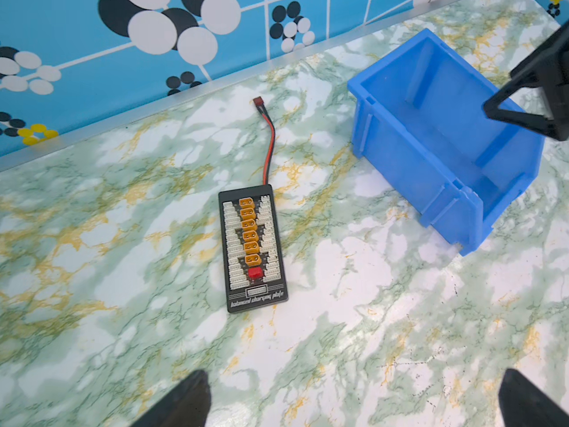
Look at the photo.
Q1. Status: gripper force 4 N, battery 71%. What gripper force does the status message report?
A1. The gripper force is reported as 4 N.

Q2. i need the depth for pixel (x=112, y=293)
Use millimeters. Reply in plain English.
A2. That's 384 mm.

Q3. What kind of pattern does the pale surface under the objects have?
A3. Marble-like veining

Q4. Need depth of the flat black rectangular board at pixel (x=253, y=248) from the camera. Use millimeters. Reply in plain English.
A4. I'd estimate 374 mm.

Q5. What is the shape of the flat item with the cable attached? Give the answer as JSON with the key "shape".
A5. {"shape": "rectangular"}

Q6. Next, the distance between the flat black rectangular board at pixel (x=253, y=248) and pixel (x=296, y=368). Use millimeters. Reply in plain English.
A6. It's about 140 mm.

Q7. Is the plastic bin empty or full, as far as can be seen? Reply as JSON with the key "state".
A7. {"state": "empty"}

